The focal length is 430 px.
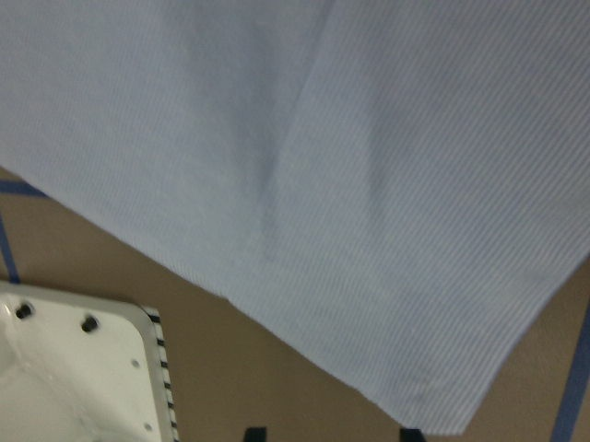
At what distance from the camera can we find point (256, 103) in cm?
21.9

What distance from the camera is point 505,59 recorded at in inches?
7.18

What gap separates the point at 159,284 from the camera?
0.935ft

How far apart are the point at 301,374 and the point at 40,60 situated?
0.245 metres

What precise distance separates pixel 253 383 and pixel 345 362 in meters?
0.075

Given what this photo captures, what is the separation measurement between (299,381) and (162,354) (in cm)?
10.3

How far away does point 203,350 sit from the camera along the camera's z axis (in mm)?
294

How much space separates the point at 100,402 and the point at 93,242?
0.475 ft

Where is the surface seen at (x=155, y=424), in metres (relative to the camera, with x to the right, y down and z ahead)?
(-0.109, 0.159, 0.330)

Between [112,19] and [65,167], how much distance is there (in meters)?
0.095

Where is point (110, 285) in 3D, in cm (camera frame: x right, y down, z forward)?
(-13.0, 4.6, 29.8)

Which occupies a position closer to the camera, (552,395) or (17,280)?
(552,395)

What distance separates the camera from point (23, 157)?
0.902 feet

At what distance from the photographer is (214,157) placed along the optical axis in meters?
0.233

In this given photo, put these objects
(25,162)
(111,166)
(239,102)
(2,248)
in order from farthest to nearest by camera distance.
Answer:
1. (2,248)
2. (25,162)
3. (111,166)
4. (239,102)

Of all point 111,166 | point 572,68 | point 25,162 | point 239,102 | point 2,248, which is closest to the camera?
point 572,68

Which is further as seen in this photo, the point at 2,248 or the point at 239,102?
the point at 2,248

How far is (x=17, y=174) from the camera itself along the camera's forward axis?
284 mm

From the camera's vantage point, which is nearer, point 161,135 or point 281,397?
point 161,135

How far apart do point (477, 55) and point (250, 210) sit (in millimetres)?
135

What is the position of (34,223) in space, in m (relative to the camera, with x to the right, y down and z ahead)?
(-0.183, 0.003, 0.297)

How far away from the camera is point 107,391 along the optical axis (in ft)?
1.100

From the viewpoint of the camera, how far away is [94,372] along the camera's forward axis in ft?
1.085
